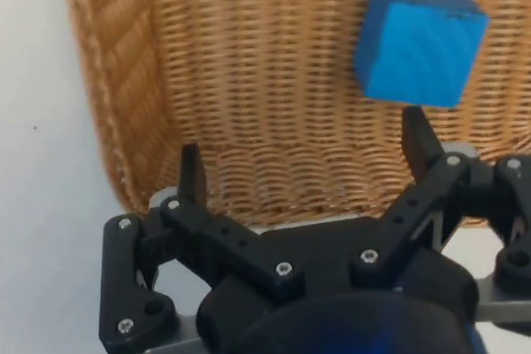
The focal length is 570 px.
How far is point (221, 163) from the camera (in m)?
0.385
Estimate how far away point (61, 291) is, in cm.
49.8
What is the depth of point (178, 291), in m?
0.491
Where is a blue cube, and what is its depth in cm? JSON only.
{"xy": [420, 48], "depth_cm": 28.2}
